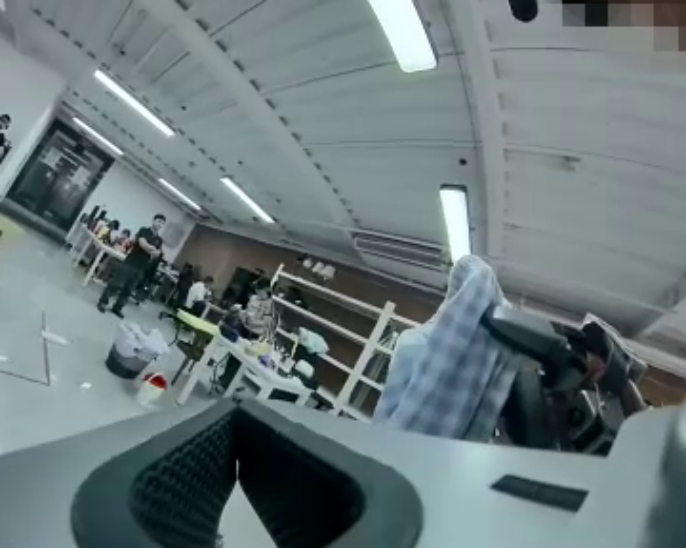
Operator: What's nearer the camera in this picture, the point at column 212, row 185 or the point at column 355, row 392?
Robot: point at column 355, row 392
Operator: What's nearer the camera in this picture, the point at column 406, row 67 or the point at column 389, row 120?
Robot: point at column 406, row 67
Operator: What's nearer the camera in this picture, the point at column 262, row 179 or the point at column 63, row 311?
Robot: point at column 63, row 311
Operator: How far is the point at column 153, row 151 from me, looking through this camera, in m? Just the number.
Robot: 3.91
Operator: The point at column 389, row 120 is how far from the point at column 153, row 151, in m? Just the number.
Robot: 4.04
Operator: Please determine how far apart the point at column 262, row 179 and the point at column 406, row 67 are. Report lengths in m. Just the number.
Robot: 3.19
